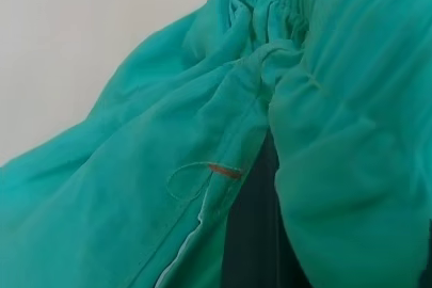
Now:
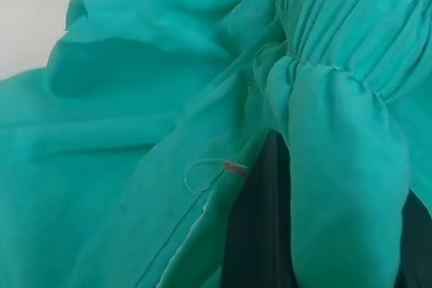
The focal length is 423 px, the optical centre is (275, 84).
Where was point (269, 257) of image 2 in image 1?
on the gripper
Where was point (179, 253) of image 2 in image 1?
moved
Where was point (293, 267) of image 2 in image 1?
on the gripper
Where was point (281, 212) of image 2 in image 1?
on the gripper
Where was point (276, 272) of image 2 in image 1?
on the gripper
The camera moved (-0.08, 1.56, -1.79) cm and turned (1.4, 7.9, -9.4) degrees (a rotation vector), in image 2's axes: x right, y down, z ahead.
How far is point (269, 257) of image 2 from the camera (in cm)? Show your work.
Same point in image 1: it moves with the camera, so can't triangulate
Estimated depth ≈ 5.9 cm
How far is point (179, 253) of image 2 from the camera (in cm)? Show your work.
Same point in image 1: it moved, so can't triangulate
Estimated depth ≈ 8.6 cm
